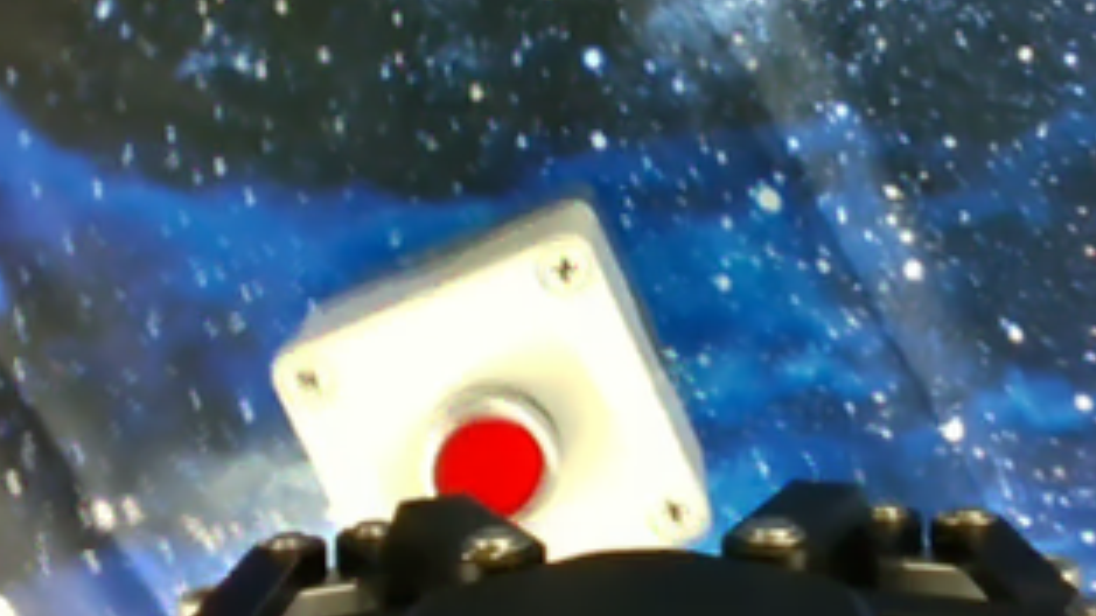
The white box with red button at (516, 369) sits 340 mm from the camera.
